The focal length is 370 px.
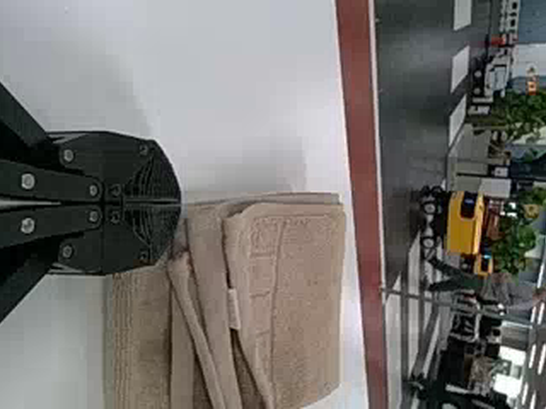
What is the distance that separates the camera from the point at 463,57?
6713 millimetres

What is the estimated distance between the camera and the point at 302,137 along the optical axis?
36.8 cm

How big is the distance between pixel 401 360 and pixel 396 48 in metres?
3.919

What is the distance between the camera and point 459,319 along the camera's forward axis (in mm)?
8377

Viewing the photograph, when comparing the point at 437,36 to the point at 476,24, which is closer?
the point at 437,36

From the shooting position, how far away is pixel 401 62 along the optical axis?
3.396 m

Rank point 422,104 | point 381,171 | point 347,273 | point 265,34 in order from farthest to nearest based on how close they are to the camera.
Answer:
point 422,104, point 381,171, point 347,273, point 265,34

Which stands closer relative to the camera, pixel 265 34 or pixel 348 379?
pixel 265 34

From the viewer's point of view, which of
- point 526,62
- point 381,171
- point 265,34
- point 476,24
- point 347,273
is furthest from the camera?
point 526,62

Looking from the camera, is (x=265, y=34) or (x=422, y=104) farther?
(x=422, y=104)

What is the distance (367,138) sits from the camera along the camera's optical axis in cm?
281.1

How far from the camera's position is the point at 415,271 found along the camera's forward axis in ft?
16.316

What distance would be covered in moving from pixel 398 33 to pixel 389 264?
7.443 feet

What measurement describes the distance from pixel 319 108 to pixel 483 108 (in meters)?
9.430

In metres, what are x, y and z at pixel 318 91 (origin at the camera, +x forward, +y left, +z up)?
(0.380, -0.047, 0.118)

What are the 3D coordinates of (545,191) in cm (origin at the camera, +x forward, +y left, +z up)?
(1148.0, -904.7, 42.4)

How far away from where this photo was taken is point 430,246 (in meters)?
5.745

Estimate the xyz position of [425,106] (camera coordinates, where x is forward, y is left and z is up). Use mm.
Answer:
(4443, -1904, 1223)

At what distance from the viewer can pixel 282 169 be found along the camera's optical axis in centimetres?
34.9

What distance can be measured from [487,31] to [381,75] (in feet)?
30.949

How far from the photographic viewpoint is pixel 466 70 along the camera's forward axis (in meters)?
7.205

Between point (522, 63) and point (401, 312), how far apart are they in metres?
11.973

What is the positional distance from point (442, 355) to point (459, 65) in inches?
258.77
